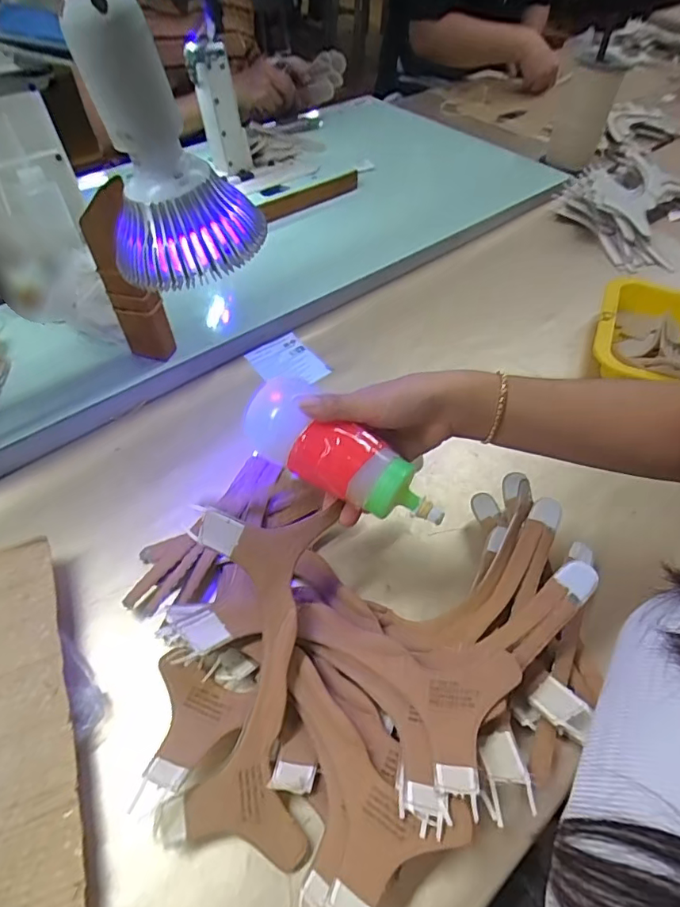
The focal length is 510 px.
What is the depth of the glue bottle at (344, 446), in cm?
36.9
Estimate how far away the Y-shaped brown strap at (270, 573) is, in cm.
35.7
